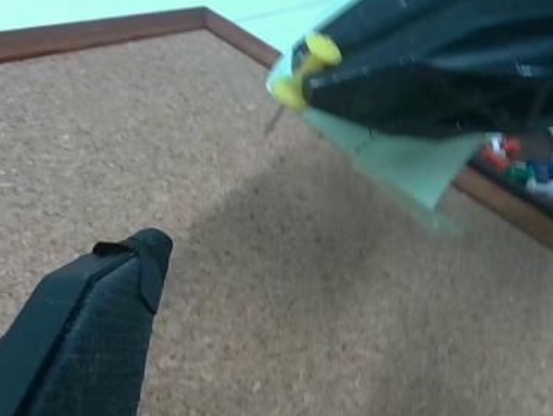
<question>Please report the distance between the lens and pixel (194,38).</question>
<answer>The camera is 28.4 cm from pixel (194,38).</answer>
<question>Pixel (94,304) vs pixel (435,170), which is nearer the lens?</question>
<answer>Should be pixel (94,304).</answer>
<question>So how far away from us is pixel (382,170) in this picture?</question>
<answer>It's roughly 13.0 cm from the lens.</answer>
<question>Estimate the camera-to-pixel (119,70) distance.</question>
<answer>I'd say 23.7 cm.</answer>
